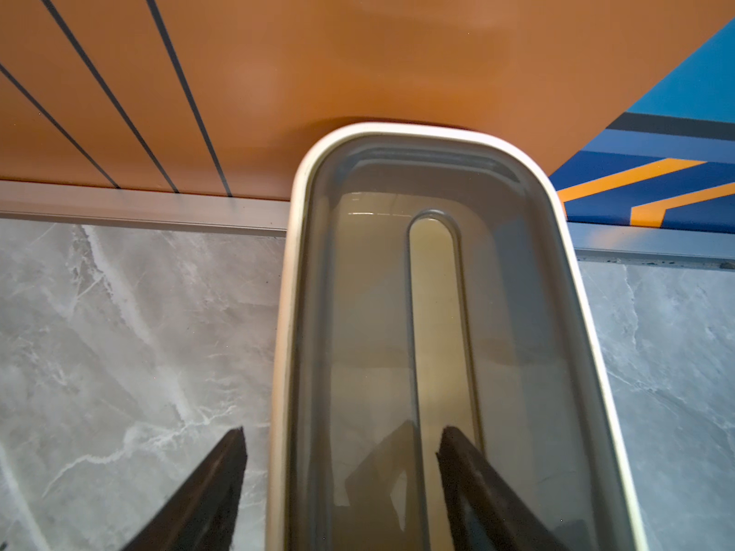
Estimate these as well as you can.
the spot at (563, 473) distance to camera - 4 in
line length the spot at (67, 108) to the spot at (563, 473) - 10 in
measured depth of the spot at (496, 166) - 6 in
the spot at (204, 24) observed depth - 4 in
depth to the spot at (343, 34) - 4 in
